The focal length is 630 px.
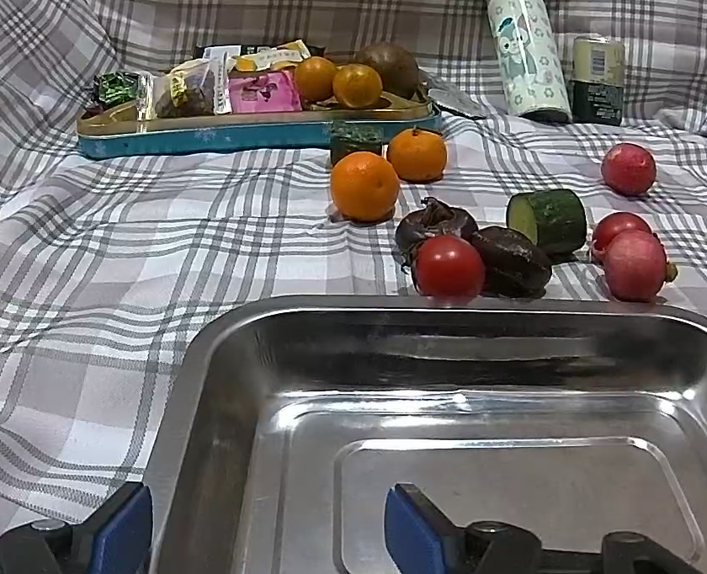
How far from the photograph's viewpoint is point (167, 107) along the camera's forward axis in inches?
19.30

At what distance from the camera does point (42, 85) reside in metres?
0.523

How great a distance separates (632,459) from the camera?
0.797ft

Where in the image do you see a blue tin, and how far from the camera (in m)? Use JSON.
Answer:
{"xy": [180, 136], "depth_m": 0.485}

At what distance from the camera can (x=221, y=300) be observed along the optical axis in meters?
0.298

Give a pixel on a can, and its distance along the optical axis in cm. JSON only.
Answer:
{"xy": [598, 79], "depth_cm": 60.0}

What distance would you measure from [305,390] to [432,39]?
21.26 inches

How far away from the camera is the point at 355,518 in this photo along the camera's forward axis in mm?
216

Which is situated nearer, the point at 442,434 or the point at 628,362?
the point at 442,434

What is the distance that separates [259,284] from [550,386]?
14.9cm

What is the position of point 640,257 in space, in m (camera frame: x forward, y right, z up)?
(0.302, 0.148, 0.018)

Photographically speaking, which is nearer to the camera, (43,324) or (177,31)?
(43,324)

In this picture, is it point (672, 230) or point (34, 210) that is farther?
point (672, 230)

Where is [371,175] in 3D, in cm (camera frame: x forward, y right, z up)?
(36.6, 1.1, 6.5)

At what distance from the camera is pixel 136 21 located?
63.5 centimetres

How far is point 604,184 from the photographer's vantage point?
18.00 inches

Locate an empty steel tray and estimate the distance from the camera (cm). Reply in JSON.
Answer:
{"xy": [231, 339], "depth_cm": 25.7}

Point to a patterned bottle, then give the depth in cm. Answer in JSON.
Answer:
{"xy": [527, 45], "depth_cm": 59.3}

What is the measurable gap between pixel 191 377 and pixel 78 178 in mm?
265

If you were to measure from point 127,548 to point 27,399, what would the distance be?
15.5 cm

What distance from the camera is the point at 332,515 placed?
21.7cm

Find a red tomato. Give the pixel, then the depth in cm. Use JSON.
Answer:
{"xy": [449, 266], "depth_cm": 29.2}
